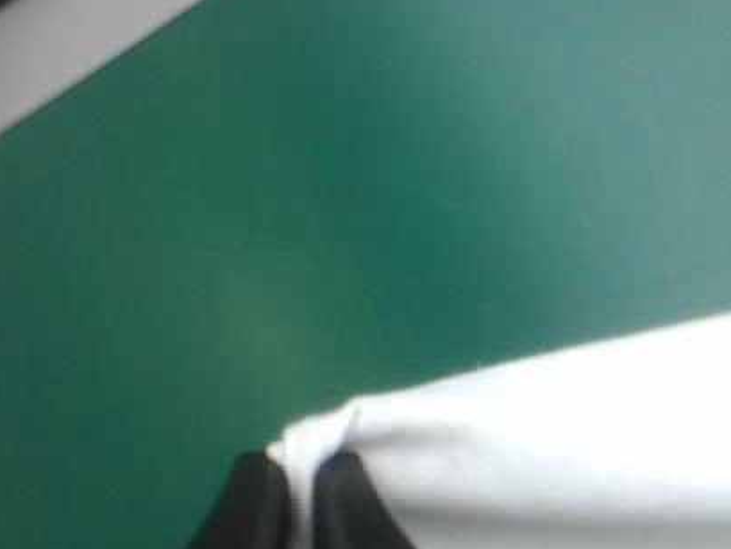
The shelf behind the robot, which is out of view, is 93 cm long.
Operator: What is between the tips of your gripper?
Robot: A bunched piece of white fabric.
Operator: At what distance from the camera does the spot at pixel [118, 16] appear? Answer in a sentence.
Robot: The estimated depth of the spot at pixel [118, 16] from the camera is 199.0 cm.
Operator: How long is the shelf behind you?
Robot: The shelf behind me is 93 cm long.
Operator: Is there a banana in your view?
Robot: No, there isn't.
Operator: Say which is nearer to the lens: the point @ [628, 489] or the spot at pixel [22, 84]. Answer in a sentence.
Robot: Checking the point @ [628, 489] against the spot at pixel [22, 84], the one with less depth is the point @ [628, 489].
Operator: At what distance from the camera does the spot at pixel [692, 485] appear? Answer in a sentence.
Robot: The z-distance from the camera to the spot at pixel [692, 485] is 13.5 cm.
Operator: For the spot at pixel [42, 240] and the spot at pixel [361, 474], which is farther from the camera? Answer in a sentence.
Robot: Checking the spot at pixel [42, 240] against the spot at pixel [361, 474], the farther from the camera turns out to be the spot at pixel [42, 240].
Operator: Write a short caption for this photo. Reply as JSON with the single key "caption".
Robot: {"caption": "White fabric pinched at the tips of a dark gripper above a green surface"}
